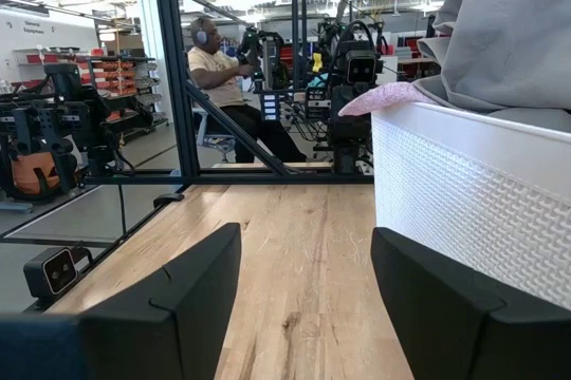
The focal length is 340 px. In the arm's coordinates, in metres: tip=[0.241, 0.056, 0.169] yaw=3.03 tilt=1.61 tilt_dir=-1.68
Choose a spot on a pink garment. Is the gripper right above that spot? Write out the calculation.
Pink garment: pixel (390, 94)
Spot straight below the gripper: below the picture
Offset right in the picture ≈ 0.081 m
Offset up in the picture ≈ 0.171 m
Picture right, in the arm's axes = (cos(yaw), sin(yaw)) = (cos(3.03), sin(3.03)) = (-0.994, 0.111)
Picture up, in the arm's axes = (-sin(yaw), cos(yaw)) = (-0.111, -0.994)
Move = offset right × picture right + offset up × picture up = 0.081 × (-0.994, 0.111) + 0.171 × (-0.111, -0.994) = (-0.099, -0.161) m
Goal = tip + move = (0.241, 0.056) + (-0.099, -0.161) = (0.142, -0.105) m
Distance to move = √((-0.099)² + (-0.161)²) = 0.189 m
Lined up (within 0.02 m)? 0.189 ≥ 0.02, so no
